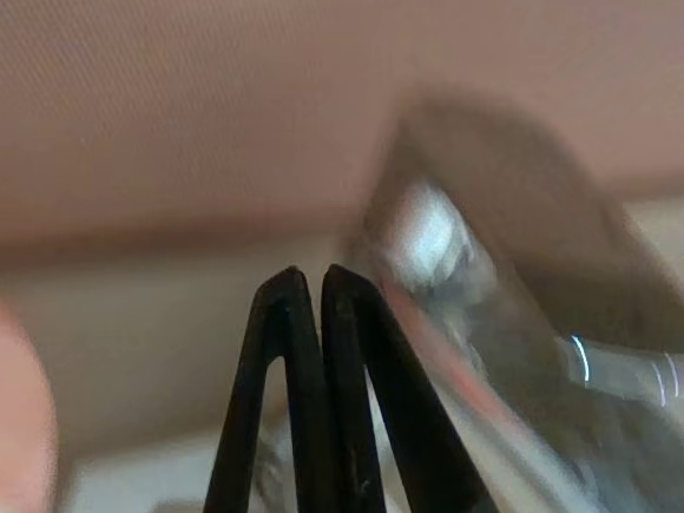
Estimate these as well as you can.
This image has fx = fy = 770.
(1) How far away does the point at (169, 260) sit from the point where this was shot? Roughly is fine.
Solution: 23 cm
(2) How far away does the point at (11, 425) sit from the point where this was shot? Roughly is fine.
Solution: 16 cm
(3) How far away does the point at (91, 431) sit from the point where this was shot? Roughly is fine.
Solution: 26 cm
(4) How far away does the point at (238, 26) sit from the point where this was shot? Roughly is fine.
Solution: 20 cm
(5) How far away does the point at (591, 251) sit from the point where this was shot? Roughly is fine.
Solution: 15 cm
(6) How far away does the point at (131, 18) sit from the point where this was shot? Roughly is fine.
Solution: 19 cm
